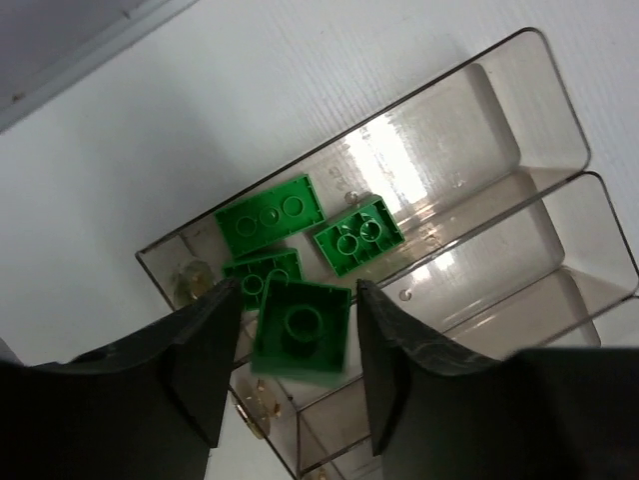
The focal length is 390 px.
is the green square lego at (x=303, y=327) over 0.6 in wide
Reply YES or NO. YES
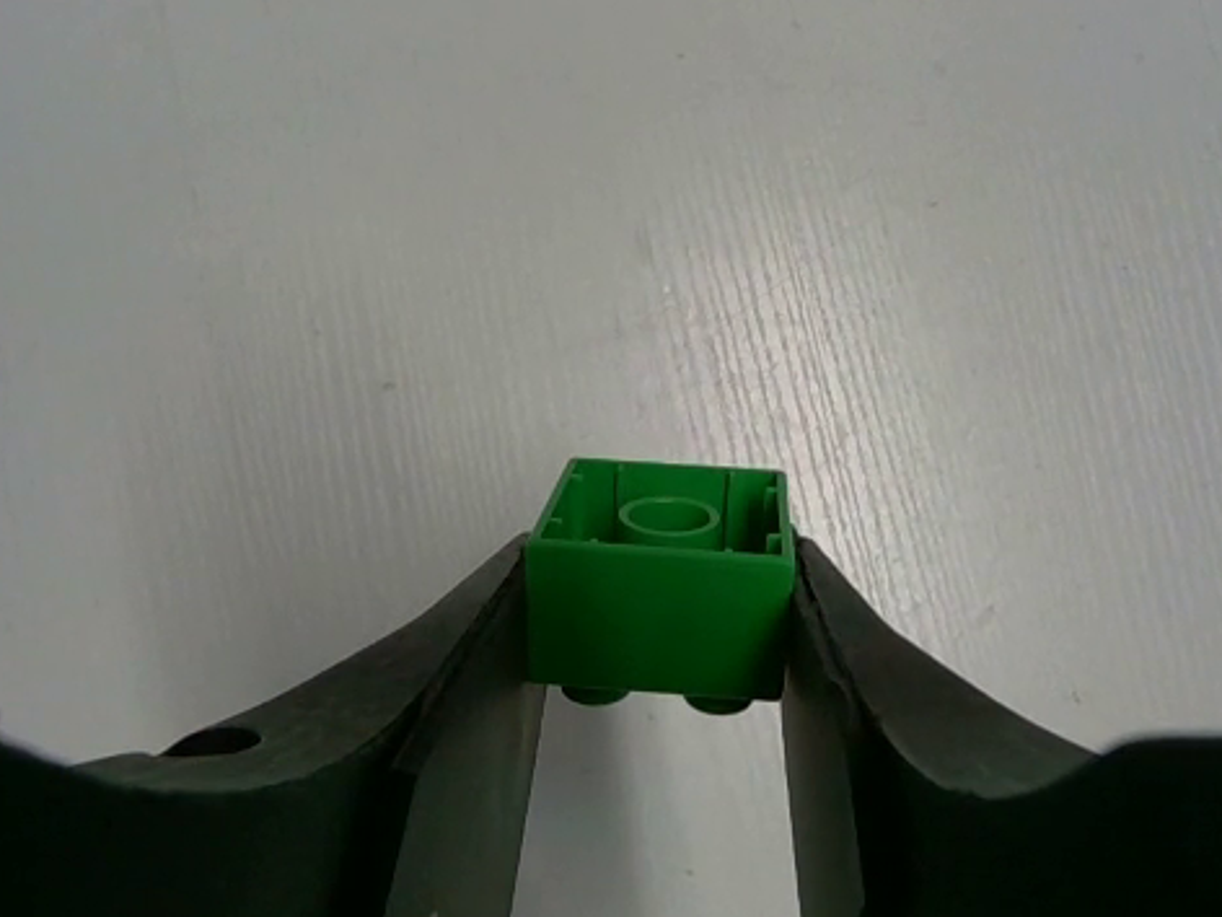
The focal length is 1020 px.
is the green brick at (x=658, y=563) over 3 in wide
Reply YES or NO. NO
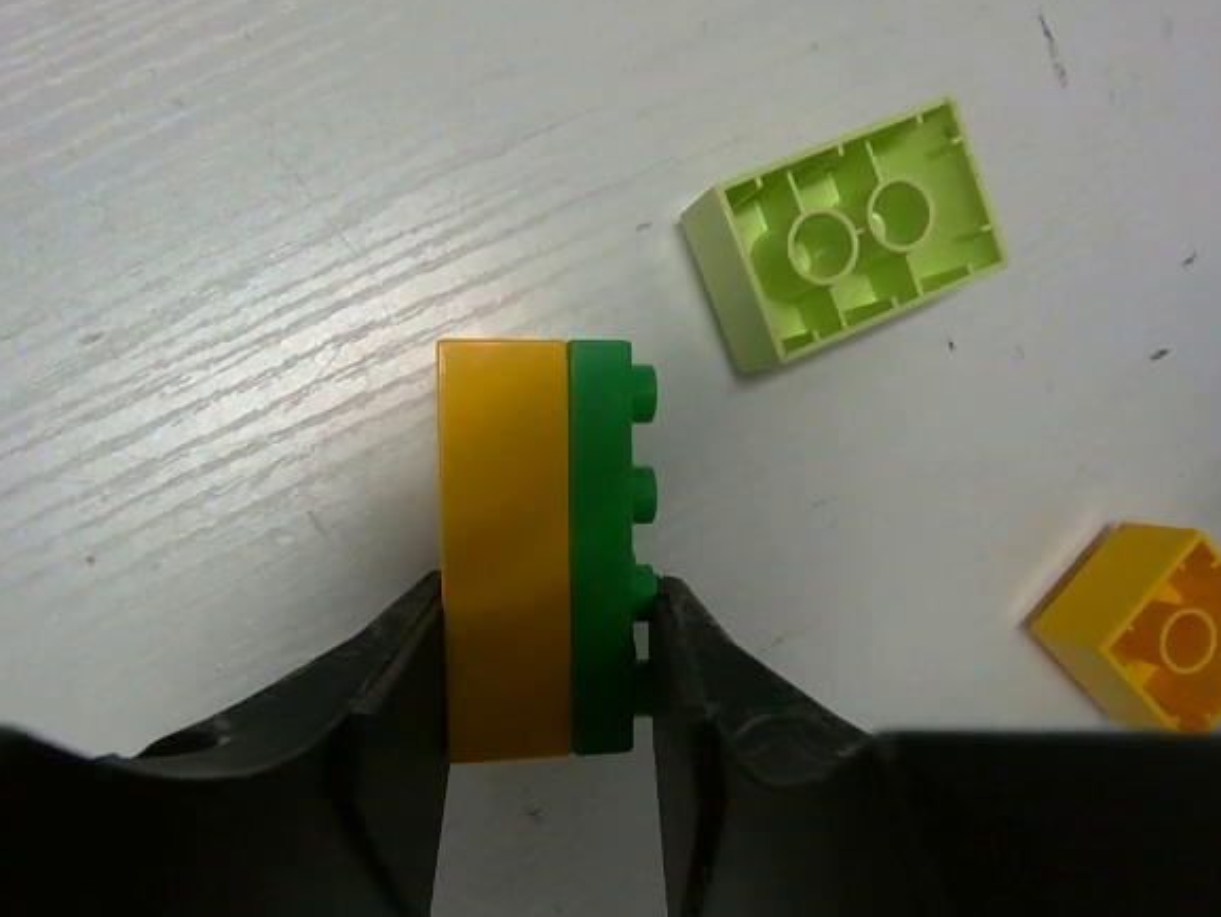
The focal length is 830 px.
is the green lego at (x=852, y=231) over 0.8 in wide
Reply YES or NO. YES
